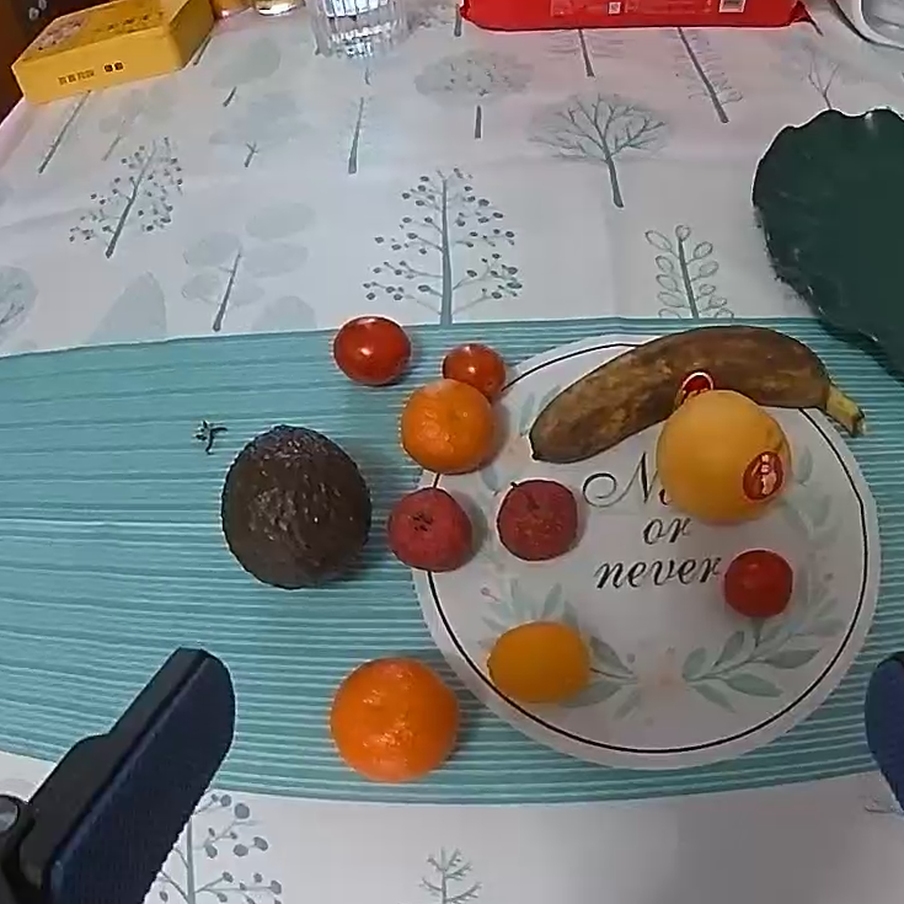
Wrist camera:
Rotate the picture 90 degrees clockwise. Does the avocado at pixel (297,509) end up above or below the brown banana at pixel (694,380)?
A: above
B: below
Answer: A: above
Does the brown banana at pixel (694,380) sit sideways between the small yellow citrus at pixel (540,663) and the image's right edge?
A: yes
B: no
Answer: A: yes
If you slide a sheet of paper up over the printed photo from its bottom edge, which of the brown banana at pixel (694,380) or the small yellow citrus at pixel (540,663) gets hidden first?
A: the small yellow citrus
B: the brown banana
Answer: A: the small yellow citrus
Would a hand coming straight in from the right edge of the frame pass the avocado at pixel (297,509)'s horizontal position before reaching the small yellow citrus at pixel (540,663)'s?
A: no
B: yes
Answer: A: no
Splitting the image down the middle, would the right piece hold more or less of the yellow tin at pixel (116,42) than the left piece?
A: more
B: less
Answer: B: less
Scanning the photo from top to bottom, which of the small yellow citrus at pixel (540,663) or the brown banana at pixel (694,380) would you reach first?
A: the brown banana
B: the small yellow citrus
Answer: A: the brown banana
